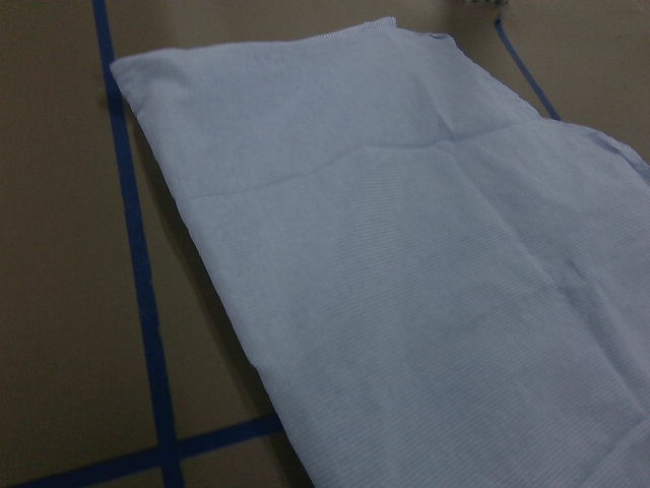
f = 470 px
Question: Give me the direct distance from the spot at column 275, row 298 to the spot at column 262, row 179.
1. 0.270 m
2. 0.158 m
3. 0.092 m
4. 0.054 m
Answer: 3

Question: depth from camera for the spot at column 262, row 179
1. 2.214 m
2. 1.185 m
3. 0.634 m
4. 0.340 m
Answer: 4

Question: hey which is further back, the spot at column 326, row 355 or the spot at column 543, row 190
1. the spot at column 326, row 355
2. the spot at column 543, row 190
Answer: 2

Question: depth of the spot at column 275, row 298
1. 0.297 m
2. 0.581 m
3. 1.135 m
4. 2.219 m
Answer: 1

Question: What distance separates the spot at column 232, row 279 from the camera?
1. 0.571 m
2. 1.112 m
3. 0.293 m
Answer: 3

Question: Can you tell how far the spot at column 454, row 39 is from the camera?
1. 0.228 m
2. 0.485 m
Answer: 2

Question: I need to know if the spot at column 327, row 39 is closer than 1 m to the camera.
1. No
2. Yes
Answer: 2

